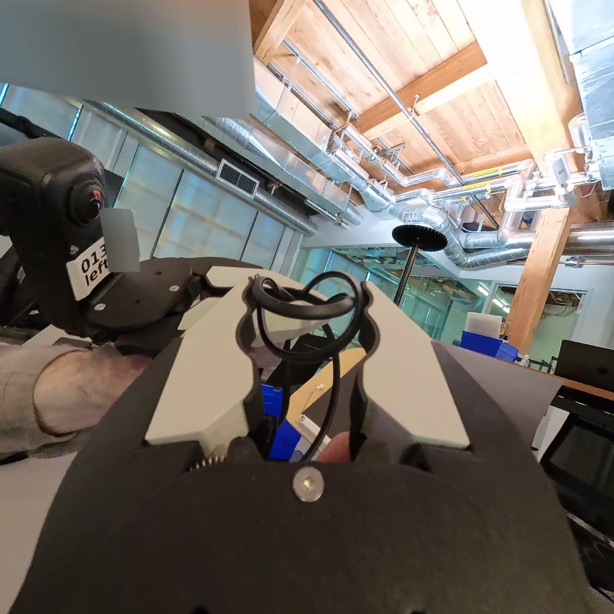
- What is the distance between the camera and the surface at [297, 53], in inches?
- The camera is 97.9 inches from the surface at [297, 53].
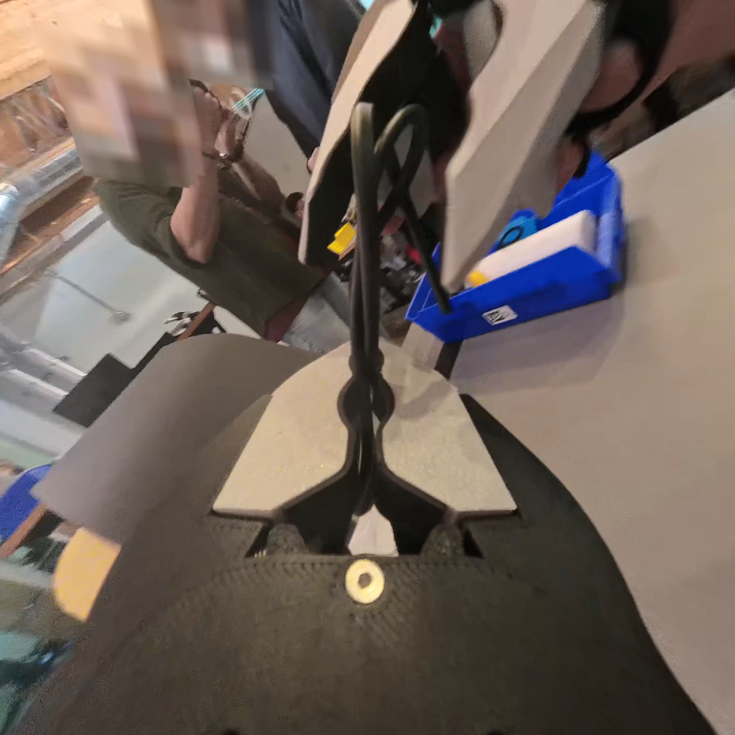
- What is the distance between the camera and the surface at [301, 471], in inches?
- The camera is 2.8 inches from the surface at [301, 471].
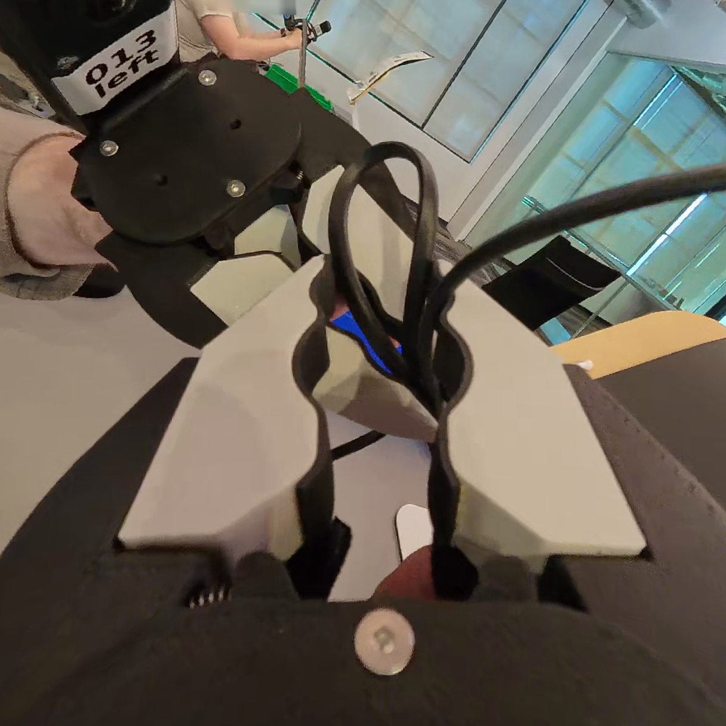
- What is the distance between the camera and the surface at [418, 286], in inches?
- The camera is 5.2 inches from the surface at [418, 286].
